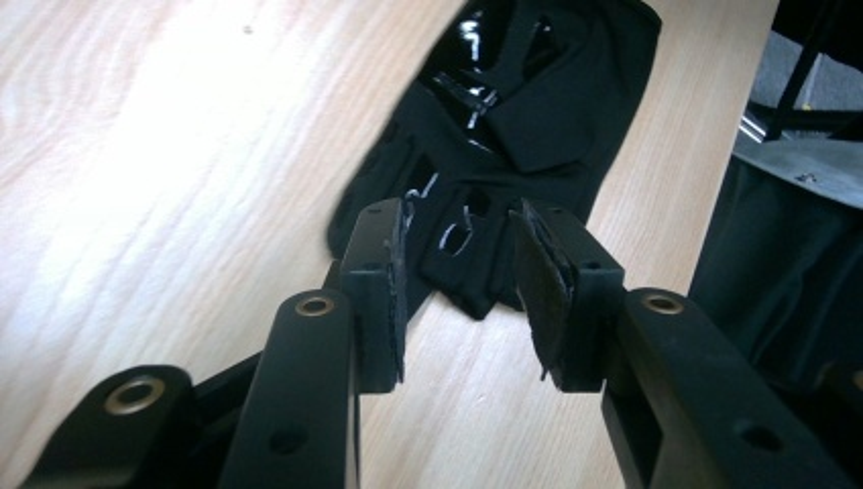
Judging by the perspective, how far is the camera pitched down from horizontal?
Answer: 71°
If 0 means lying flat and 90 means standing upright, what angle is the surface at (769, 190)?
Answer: 42°
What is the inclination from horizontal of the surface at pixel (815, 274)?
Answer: 23°
